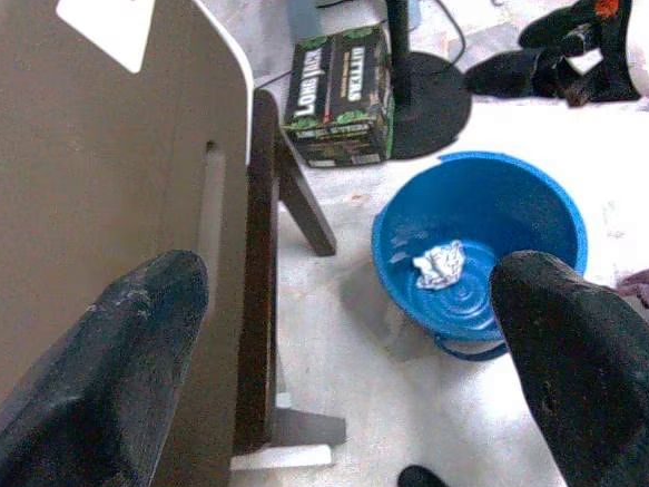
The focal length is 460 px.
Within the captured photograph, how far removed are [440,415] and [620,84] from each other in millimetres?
600

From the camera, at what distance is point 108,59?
250mm

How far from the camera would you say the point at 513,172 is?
63.4cm

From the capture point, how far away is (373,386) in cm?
77.8

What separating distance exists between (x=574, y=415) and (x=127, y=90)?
26.6 centimetres

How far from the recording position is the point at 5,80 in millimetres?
200

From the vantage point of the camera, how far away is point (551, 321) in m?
0.077

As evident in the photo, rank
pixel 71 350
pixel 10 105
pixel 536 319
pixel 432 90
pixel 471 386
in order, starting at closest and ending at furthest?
pixel 71 350 → pixel 536 319 → pixel 10 105 → pixel 471 386 → pixel 432 90

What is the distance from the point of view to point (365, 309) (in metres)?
0.833

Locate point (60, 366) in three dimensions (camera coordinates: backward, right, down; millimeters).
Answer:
(-59, -35, 16)

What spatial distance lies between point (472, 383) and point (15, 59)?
73.5cm

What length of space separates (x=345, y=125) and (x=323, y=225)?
0.624 ft

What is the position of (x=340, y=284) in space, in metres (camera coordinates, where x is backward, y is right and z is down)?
(-0.860, 0.029, 0.079)

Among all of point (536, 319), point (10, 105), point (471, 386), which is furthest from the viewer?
point (471, 386)

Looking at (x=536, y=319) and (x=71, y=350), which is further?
(x=536, y=319)

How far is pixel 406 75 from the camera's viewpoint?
897mm

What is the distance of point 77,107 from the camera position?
0.227 m

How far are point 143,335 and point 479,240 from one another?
2.625 feet

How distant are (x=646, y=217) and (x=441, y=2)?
66.6 centimetres

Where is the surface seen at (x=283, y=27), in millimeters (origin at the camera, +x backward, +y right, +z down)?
(-1153, -105, -547)

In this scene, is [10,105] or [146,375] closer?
[146,375]

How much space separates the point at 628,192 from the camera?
818mm
